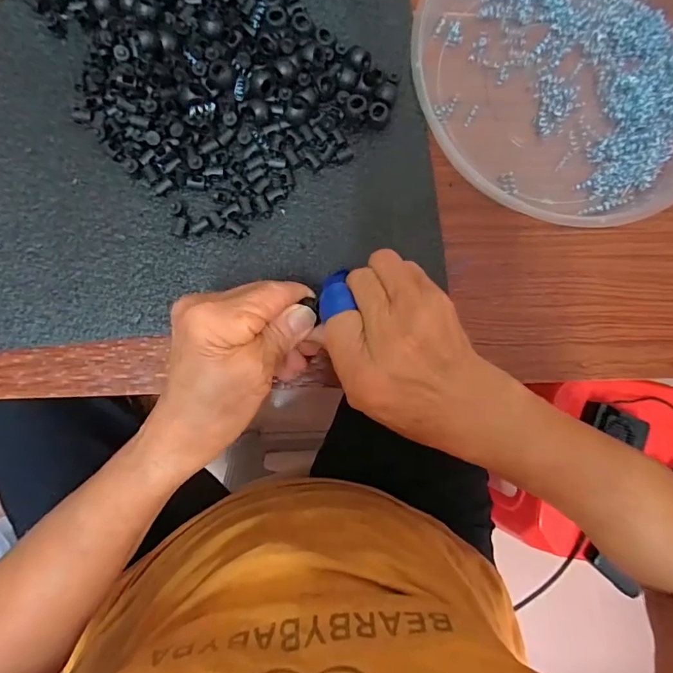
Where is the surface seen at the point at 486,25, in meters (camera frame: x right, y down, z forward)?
(0.117, -0.244, 0.327)

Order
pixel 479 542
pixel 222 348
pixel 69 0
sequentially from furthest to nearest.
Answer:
pixel 479 542 → pixel 69 0 → pixel 222 348

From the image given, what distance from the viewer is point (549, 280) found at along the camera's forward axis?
12.70 inches

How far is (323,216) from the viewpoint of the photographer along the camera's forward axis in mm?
305

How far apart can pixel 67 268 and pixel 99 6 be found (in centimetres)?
18.0

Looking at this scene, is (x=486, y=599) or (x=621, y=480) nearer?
(x=621, y=480)

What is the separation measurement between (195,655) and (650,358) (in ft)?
1.152

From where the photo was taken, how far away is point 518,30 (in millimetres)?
323

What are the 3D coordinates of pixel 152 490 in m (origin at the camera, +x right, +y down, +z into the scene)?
(-0.093, 0.077, 0.231)

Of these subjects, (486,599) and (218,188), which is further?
(486,599)

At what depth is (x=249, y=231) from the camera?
299 mm

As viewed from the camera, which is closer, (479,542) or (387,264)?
(387,264)

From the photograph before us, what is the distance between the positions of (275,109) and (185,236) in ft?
0.357

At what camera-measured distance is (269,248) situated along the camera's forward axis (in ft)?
0.987

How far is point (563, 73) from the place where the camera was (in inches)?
12.68

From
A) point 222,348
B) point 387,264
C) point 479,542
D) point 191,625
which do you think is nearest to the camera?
point 222,348

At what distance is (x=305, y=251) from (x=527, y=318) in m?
0.169

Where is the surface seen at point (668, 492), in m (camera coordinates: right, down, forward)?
(0.191, 0.089, 0.254)

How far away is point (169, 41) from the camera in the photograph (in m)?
0.283

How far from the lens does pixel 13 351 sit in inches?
11.67

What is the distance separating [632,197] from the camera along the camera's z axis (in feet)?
1.050

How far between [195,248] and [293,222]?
0.069 metres

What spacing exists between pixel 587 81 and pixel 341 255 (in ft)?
0.775
